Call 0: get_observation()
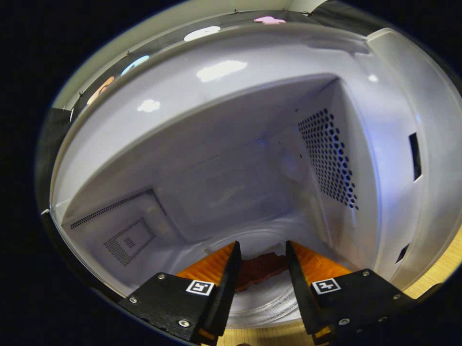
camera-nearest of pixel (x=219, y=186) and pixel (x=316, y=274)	Pixel (x=316, y=274).
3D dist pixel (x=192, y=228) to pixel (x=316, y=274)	0.253 meters.
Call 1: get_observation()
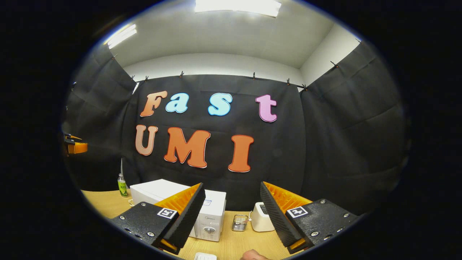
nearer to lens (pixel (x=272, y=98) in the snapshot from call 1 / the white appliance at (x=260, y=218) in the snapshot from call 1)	The white appliance at (x=260, y=218) in the snapshot from call 1.
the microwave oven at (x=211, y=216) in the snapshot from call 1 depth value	0.277 meters.
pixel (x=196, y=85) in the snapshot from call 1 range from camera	0.956 meters.
